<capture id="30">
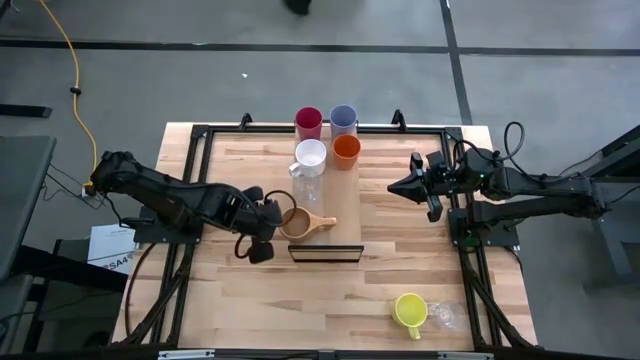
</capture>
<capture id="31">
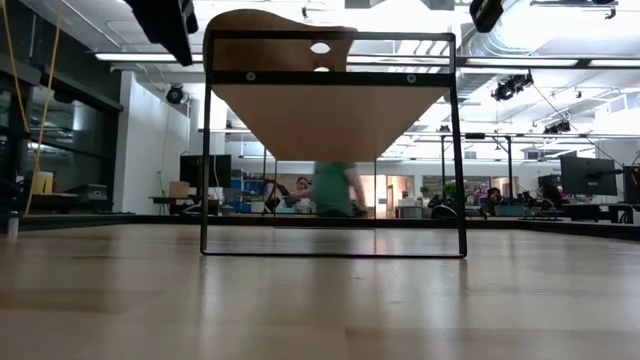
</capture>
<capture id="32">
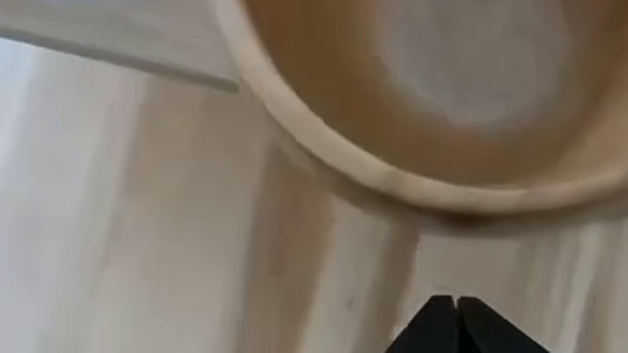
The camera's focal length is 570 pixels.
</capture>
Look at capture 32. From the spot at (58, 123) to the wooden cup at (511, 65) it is 26.1 cm.
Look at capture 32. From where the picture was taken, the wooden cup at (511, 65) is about 13.9 cm away.
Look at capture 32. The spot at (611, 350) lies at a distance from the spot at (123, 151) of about 26.9 cm.
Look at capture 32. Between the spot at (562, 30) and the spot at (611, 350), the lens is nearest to the spot at (562, 30).
